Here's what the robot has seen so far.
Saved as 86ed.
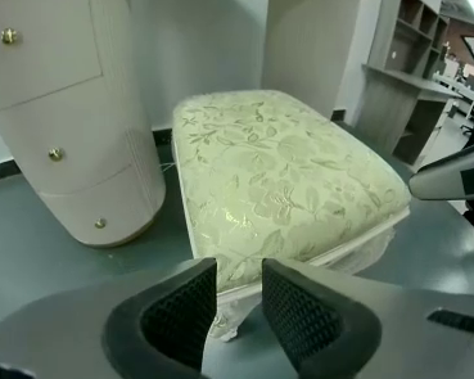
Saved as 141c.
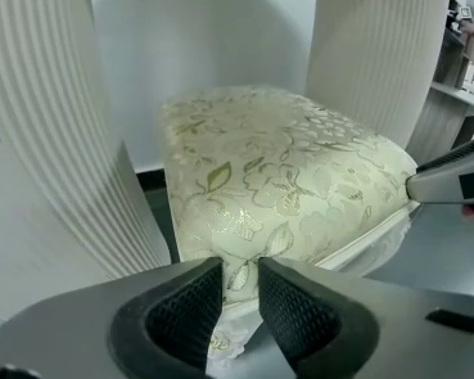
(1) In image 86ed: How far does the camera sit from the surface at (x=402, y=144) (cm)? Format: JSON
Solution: {"result_cm": 132.9}
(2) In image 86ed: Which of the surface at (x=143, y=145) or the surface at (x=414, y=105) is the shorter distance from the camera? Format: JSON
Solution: {"result": "surface at (x=143, y=145)"}
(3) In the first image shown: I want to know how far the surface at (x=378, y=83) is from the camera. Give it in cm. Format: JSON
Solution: {"result_cm": 94.3}
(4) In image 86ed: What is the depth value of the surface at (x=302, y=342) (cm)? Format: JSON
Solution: {"result_cm": 6.9}
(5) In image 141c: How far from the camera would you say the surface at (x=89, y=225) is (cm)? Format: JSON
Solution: {"result_cm": 19.6}
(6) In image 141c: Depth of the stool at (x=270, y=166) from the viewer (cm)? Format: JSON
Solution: {"result_cm": 14.5}
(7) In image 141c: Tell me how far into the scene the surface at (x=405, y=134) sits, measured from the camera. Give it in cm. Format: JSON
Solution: {"result_cm": 32.4}
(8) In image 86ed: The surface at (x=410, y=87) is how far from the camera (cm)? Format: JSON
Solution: {"result_cm": 76.7}
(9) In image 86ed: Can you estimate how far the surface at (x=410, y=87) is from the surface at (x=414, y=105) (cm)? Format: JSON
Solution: {"result_cm": 10.4}
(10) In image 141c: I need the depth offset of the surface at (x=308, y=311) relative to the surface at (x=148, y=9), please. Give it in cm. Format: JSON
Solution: {"result_cm": -27.7}
